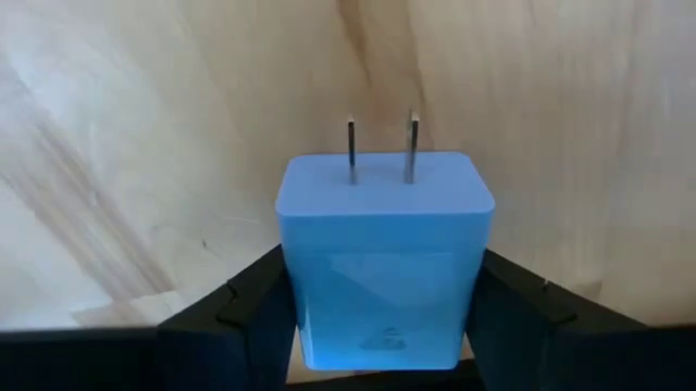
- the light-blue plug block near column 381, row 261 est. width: 4cm
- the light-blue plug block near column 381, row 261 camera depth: 8cm
